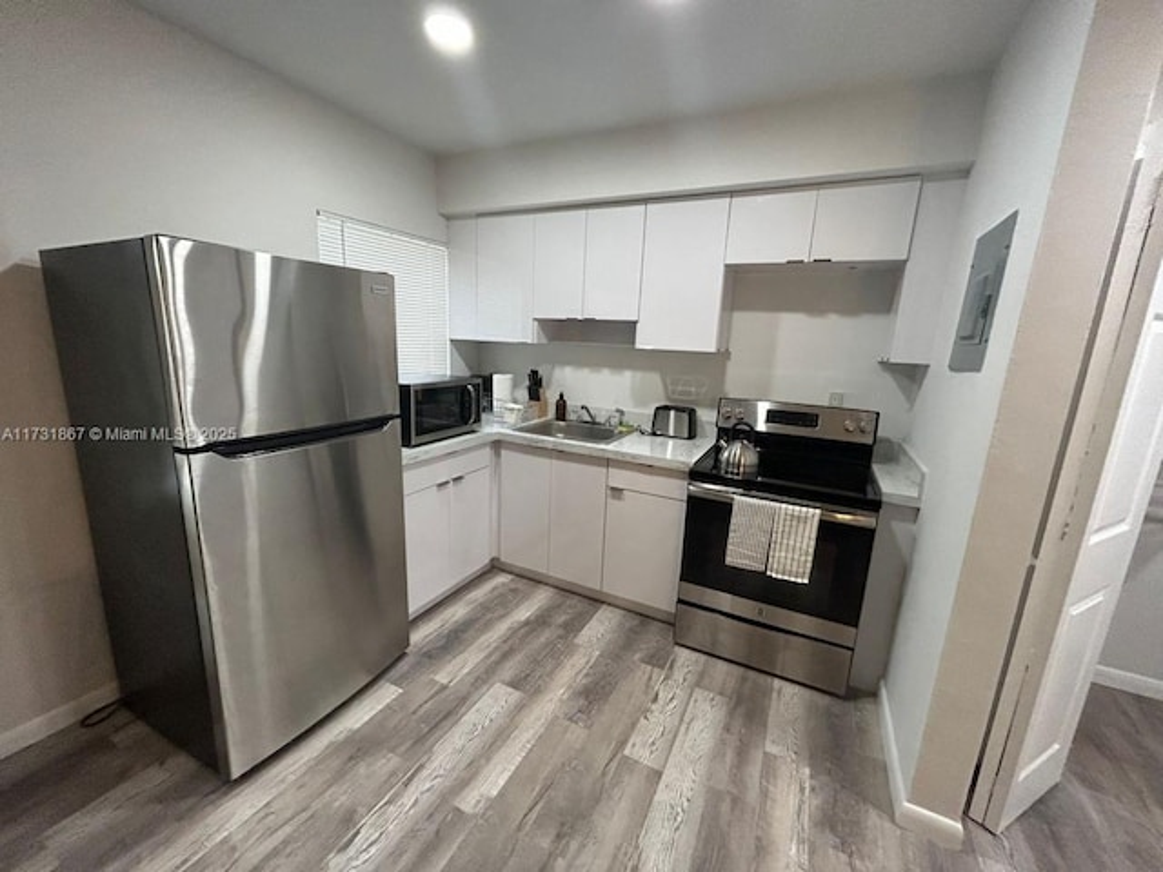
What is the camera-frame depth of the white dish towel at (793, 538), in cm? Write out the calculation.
Edge pixels: (798, 505), (785, 581)
Real span across the view: about 31.5 cm
Span in the image = sqrt((798 - 785)^2 + (581 - 505)^2) = 77 px
Focal length: about 460 px
Depth = focal length * real span / span in the image = 460 * 31.5 / 77 = 188.2 cm
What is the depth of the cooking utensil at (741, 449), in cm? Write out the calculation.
Edge pixels: (739, 421), (739, 476)
Real span across the view: about 24.5 cm
Span in the image = 476 - 421 = 55 px
Depth = focal length * real span / span in the image = 460 * 24.5 / 55 = 204.9 cm
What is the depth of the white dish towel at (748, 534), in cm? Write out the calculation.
Edge pixels: (755, 498), (742, 569)
Real span across the view: about 30.9 cm
Span in the image = sqrt((755 - 742)^2 + (569 - 498)^2) = 72 px
Depth = focal length * real span / span in the image = 460 * 30.9 / 72 = 197.4 cm
